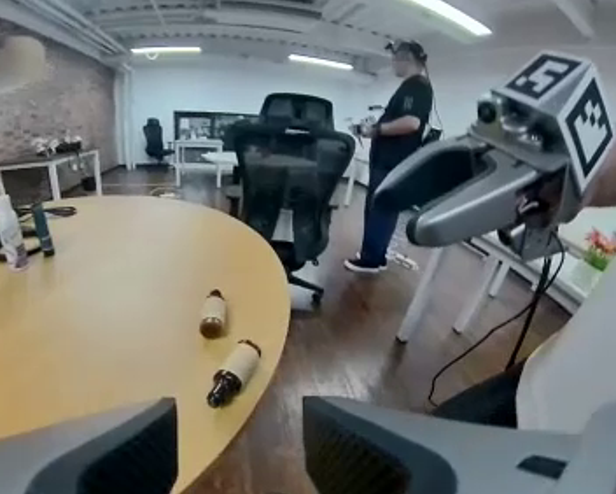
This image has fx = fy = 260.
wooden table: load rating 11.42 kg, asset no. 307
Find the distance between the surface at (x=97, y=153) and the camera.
8.8 feet, roughly.
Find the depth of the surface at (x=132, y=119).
Estimated at 15.6 feet.
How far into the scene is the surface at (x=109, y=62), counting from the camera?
I'd estimate 12.1 feet.
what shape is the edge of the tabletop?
curved, rounded
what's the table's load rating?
11.42 kg
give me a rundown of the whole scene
It's an open office-like room with a dark wood floor, a brick wall on the left and strip lights overhead. A rounded light-wood table with a few bottles on it fills the left side, with black mesh chairs behind it. A person in dark clothes stands further back, and a gray gripper with black-and-white markers is on the right.
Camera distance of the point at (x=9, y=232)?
Roughly 0.9 feet from the viewpoint.
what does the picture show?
A wide-angle view from a gripper over a wooden table with small bottles, with office chairs, a standing person and another gripper in view.
